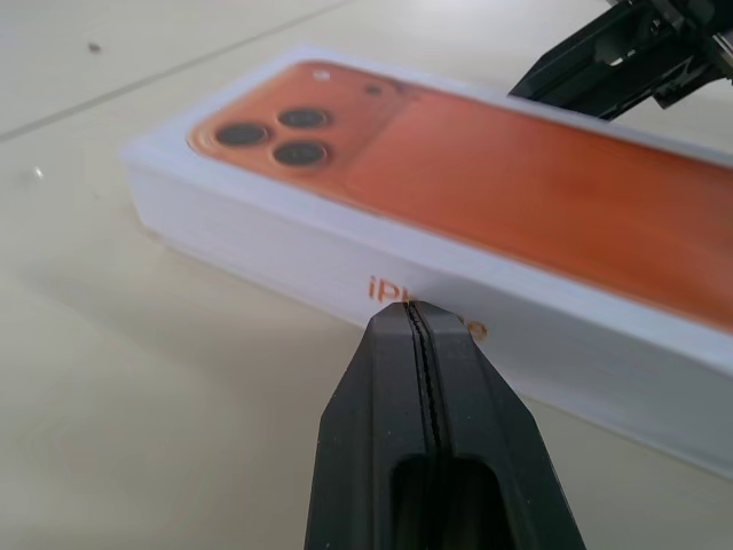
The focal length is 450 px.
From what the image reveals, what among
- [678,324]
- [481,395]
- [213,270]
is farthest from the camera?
[213,270]

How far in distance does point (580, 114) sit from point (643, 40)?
0.094ft

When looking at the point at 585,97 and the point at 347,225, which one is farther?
the point at 585,97

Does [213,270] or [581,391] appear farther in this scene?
[213,270]

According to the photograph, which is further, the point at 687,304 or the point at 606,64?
the point at 606,64

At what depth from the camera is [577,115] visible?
147 mm

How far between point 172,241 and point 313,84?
0.067 metres

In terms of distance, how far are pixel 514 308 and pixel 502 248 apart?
14 mm

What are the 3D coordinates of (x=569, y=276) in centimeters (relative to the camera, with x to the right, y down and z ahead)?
(4.1, 0.0, 9.2)

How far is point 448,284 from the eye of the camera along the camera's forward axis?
94 mm

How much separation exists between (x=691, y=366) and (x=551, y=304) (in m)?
0.028

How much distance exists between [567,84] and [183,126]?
0.422 feet

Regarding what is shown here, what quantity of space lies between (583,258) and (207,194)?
0.087 metres

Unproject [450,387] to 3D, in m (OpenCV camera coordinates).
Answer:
(0.012, 0.016, 0.065)

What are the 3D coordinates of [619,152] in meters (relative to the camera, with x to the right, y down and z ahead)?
(0.074, -0.037, 0.132)

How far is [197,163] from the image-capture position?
0.113m

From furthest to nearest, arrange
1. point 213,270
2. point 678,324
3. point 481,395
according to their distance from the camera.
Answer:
point 213,270 → point 678,324 → point 481,395

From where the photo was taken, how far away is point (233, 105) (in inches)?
5.27

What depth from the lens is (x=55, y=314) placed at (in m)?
0.116

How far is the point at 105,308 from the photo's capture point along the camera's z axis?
11.9 cm

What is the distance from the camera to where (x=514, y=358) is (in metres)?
0.101

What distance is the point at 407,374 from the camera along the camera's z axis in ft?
0.221

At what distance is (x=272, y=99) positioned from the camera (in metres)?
0.138
